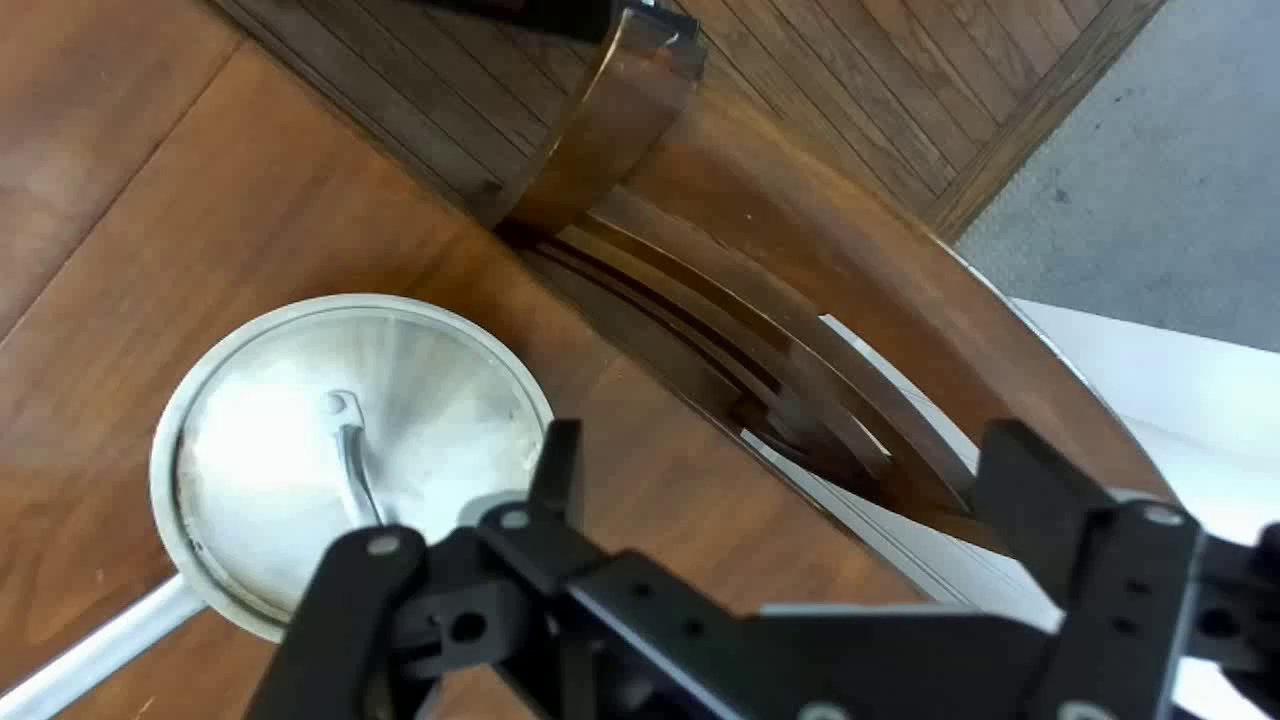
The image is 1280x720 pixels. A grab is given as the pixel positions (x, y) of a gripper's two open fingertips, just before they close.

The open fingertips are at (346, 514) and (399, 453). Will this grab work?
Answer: Yes

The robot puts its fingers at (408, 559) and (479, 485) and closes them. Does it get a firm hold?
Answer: No

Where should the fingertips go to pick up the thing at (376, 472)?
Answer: [[332, 515], [403, 434]]

